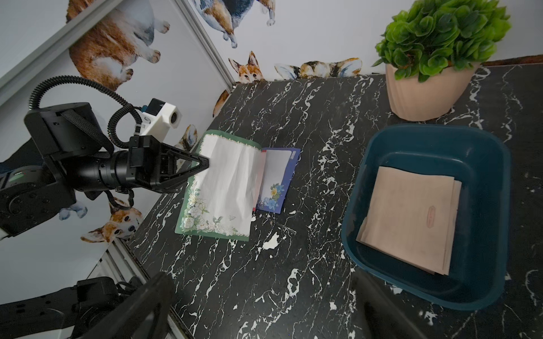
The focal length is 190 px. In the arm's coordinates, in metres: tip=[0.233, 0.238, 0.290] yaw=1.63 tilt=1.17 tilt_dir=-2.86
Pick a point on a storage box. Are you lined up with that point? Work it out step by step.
Storage box: at (484, 152)
Going straight down, the gripper lands at: (343, 313)
Gap right in the picture ≈ 0.245 m
Gap up in the picture ≈ 0.177 m
Picture right, in the arm's axes = (cos(yaw), sin(yaw)) = (cos(1.63), sin(1.63)) = (-0.059, 0.998)
Picture up, in the arm's axes = (-sin(yaw), cos(yaw)) = (-0.998, -0.059)
Move = gap right × picture right + gap up × picture up = 0.245 × (-0.059, 0.998) + 0.177 × (-0.998, -0.059) = (-0.191, 0.234) m
Goal = tip + move = (0.233, 0.238) + (-0.191, 0.234) = (0.042, 0.472) m
Distance to move = √((-0.191)² + 0.234²) = 0.302 m
Lined up (within 0.02 m)? 0.302 ≥ 0.02, so no
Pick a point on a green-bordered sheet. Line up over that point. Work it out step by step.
Green-bordered sheet: at (226, 181)
Going straight down, the gripper lands at: (343, 313)
Gap right in the picture ≈ -0.134 m
Gap up in the picture ≈ 0.170 m
Picture right, in the arm's axes = (cos(yaw), sin(yaw)) = (cos(1.63), sin(1.63)) = (-0.059, 0.998)
Picture up, in the arm's axes = (-sin(yaw), cos(yaw)) = (-0.998, -0.059)
Move = gap right × picture right + gap up × picture up = -0.134 × (-0.059, 0.998) + 0.170 × (-0.998, -0.059) = (-0.162, -0.144) m
Goal = tip + move = (0.233, 0.238) + (-0.162, -0.144) = (0.071, 0.094) m
Distance to move = √((-0.162)² + (-0.144)²) = 0.217 m
Lined up before moving (within 0.02 m)? 0.217 ≥ 0.02, so no
